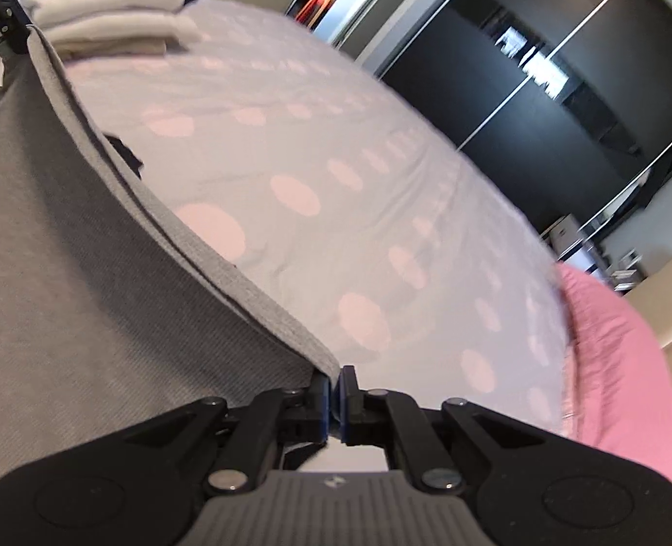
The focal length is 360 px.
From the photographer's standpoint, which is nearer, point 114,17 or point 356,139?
point 114,17

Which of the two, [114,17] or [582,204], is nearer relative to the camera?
[114,17]

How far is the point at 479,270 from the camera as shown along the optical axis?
0.656 metres

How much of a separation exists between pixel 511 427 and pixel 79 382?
0.223 meters

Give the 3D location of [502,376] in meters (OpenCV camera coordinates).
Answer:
(0.247, 0.152, 0.480)

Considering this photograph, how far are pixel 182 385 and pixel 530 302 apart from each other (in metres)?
0.788

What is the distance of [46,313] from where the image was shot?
0.176m

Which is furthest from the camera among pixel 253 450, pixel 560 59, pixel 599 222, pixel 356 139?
pixel 599 222

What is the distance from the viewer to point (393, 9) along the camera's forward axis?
2869 mm

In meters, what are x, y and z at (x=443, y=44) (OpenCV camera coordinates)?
(0.670, -1.434, 1.864)

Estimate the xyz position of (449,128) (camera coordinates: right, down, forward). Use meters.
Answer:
(0.715, -0.920, 2.090)

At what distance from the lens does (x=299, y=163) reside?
498 mm

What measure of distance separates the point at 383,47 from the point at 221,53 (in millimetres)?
1758

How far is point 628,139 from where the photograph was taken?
1575mm

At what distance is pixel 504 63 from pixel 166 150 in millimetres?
2183

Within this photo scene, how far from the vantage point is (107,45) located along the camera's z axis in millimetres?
366

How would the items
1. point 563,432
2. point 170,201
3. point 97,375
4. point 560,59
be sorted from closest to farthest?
1. point 97,375
2. point 170,201
3. point 563,432
4. point 560,59

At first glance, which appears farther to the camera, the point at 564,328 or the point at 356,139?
the point at 564,328

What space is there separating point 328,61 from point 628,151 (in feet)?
6.319

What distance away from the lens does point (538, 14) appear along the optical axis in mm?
1512

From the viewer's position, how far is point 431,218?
66.4 centimetres

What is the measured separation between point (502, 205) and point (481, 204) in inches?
10.04

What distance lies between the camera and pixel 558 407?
0.544m
